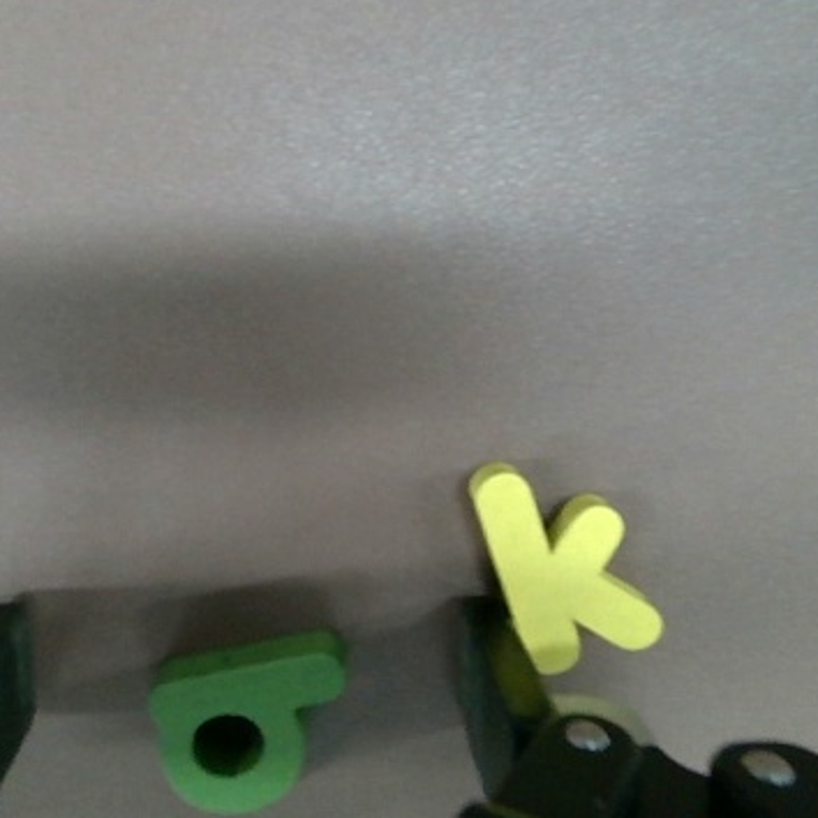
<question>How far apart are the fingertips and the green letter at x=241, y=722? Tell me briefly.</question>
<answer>The distance separating the green letter at x=241, y=722 from the fingertips is 0.7 inches.</answer>
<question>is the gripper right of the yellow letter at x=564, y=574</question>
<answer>No</answer>
